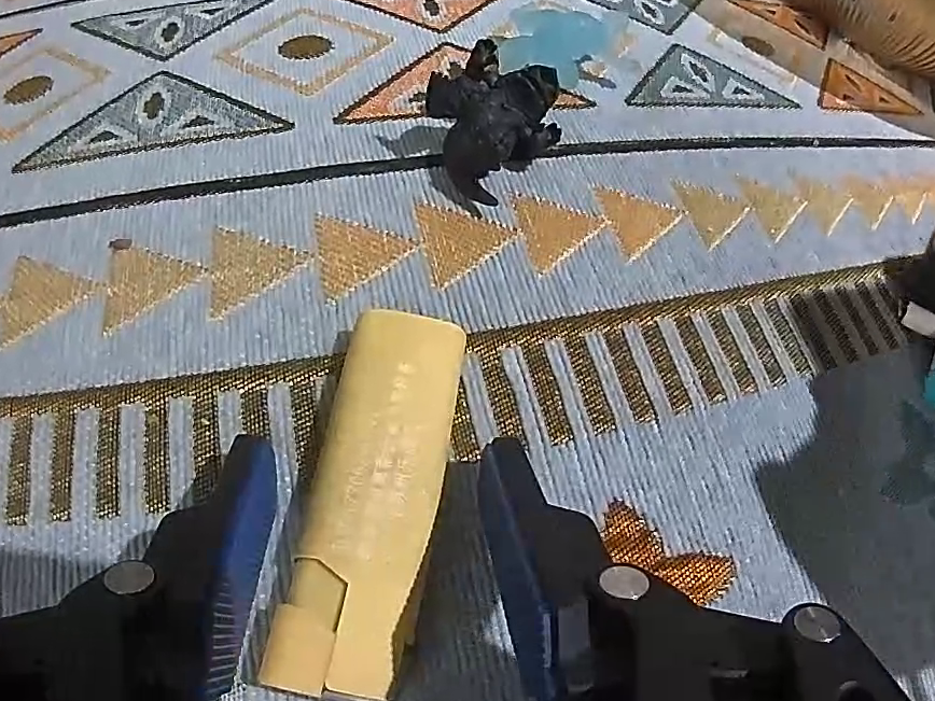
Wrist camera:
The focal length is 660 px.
Benchmarked against the black toy creature, is the pale yellow flip-top case at (375, 499) farther or closer from the viewer's standpoint?
closer
Toward the black toy creature, does the pale yellow flip-top case at (375, 499) need to move up or down in the image?
up
If the gripper fingers can only open to 10 millimetres, is the pale yellow flip-top case at (375, 499) too wide to fit between them? (yes/no)
Yes
